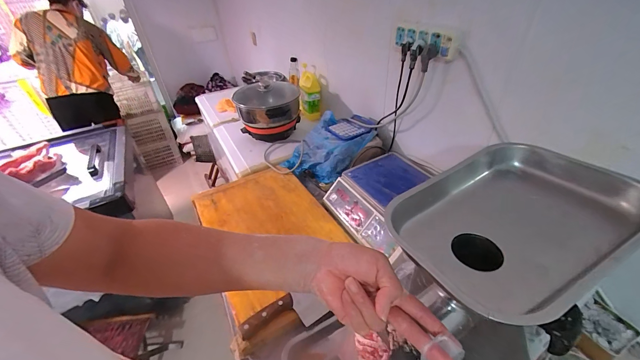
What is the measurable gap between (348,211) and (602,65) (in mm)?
713

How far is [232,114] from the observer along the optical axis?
4.987 feet

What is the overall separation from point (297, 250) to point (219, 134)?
1203 mm

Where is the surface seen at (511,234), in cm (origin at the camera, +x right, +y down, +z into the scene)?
(25.0, 7.1, 36.2)

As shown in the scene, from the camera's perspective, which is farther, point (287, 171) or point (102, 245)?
point (287, 171)

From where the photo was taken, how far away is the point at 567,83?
0.71m

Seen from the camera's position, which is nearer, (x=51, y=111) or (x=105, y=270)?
(x=105, y=270)

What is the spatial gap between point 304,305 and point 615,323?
2.066 feet

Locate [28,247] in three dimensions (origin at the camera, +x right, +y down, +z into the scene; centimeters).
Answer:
(-25.4, 5.8, 24.1)

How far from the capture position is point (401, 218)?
0.36m

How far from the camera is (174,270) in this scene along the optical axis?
0.33 metres

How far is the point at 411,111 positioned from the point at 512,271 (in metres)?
0.67

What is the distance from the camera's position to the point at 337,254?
33.6 cm

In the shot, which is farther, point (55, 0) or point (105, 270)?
point (55, 0)

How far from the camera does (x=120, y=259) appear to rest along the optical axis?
12.38 inches

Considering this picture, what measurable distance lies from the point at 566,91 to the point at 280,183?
87.9 cm

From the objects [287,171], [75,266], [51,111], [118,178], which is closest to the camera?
[75,266]

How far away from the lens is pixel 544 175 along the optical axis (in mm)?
431

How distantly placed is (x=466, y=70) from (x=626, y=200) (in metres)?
0.46

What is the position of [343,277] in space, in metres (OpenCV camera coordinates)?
(0.028, 0.117, 0.330)

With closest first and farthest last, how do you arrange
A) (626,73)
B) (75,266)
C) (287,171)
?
(75,266), (626,73), (287,171)

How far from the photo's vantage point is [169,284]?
1.089 ft

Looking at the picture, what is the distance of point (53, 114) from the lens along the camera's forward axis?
6.356ft
